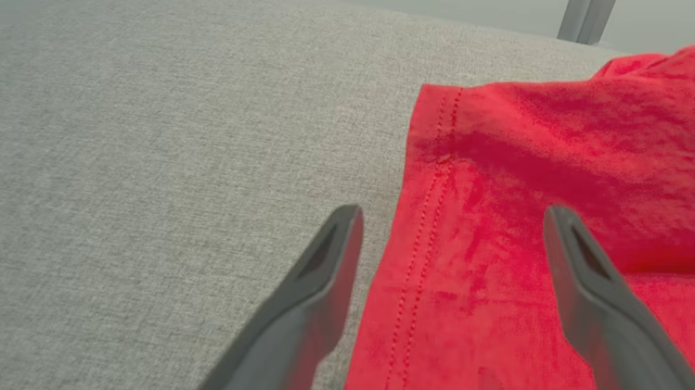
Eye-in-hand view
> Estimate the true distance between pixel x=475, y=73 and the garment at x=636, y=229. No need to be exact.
About 17 cm apart.
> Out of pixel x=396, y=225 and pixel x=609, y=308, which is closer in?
I'd say pixel x=609, y=308.
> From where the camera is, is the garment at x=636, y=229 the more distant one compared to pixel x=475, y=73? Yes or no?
No.
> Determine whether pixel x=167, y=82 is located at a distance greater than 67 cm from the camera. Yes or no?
No.
